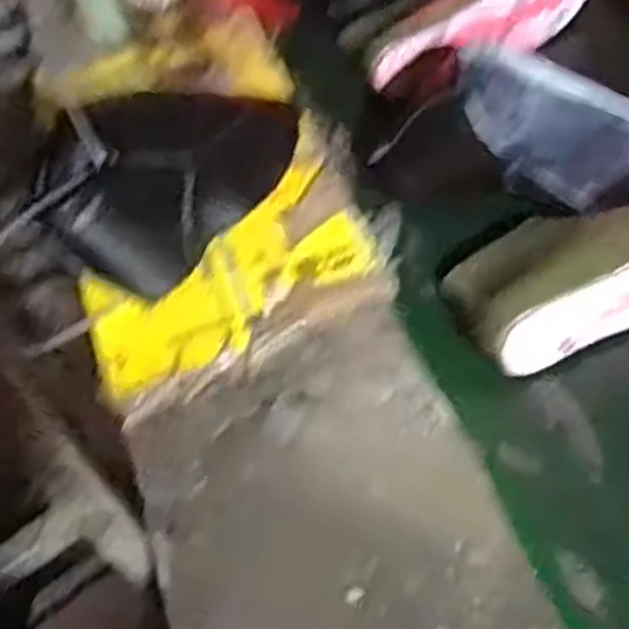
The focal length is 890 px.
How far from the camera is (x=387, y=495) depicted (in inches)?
25.13

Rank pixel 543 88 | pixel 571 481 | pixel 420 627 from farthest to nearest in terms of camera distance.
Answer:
pixel 543 88 > pixel 571 481 > pixel 420 627

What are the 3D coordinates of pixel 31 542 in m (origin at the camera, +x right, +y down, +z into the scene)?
(-0.182, 0.147, 0.658)

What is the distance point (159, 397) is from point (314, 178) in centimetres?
24.2

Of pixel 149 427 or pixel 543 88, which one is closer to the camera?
pixel 149 427

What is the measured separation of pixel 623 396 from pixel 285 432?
25.9cm

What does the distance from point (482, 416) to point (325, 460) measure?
0.123 meters

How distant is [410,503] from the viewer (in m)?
0.633

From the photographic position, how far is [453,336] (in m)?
0.728

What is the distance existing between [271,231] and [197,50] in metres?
0.289

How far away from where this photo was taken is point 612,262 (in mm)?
670

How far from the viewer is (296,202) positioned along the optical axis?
31.79 inches

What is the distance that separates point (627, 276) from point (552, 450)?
14.4 centimetres

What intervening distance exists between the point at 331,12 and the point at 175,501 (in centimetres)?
65.6

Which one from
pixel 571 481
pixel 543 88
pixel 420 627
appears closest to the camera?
pixel 420 627

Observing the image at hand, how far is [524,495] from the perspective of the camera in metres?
0.645

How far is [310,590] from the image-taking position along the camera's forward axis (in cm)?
60.5

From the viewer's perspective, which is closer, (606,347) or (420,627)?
(420,627)

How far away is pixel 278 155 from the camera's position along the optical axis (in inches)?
32.93

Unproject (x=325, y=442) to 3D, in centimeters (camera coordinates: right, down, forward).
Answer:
(1.1, 9.0, 67.0)

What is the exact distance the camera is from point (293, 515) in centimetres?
63.9

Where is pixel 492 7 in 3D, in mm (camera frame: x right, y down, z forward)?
(187, -324, 893)
